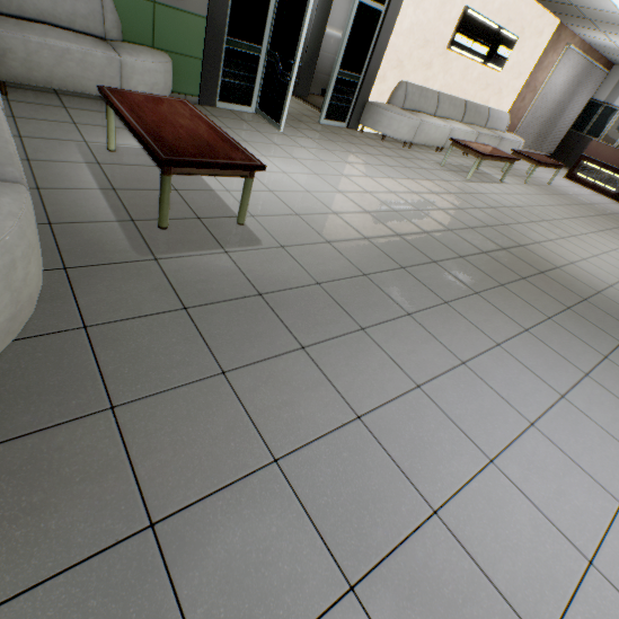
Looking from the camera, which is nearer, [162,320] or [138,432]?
[138,432]

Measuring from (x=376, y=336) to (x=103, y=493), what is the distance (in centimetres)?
167

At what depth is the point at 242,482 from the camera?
1.40m

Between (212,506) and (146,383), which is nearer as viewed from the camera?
(212,506)

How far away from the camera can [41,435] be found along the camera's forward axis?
130 centimetres

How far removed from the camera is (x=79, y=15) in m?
3.98

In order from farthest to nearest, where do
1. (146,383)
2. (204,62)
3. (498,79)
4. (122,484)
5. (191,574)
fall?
(498,79) > (204,62) > (146,383) > (122,484) > (191,574)

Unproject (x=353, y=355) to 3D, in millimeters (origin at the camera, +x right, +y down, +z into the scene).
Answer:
(258, 272, 2155)

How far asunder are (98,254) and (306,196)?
7.61 feet

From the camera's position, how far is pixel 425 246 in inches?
150

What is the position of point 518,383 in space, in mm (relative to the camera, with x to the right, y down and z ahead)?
(1370, 487, 2430)

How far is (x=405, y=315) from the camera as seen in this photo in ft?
8.75

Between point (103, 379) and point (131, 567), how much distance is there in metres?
0.75

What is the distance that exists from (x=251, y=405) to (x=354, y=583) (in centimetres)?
77

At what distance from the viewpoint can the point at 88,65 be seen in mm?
3839

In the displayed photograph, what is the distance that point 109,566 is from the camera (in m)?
1.09

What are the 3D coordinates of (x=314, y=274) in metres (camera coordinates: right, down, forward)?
(0.03, -0.27, 2.72)

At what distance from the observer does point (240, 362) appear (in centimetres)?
186

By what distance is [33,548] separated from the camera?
3.50 feet

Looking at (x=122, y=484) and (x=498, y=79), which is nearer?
(x=122, y=484)

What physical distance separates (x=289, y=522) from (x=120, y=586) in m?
0.56

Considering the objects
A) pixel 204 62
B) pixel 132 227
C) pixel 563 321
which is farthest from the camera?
pixel 204 62

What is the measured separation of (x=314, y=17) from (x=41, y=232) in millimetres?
8689
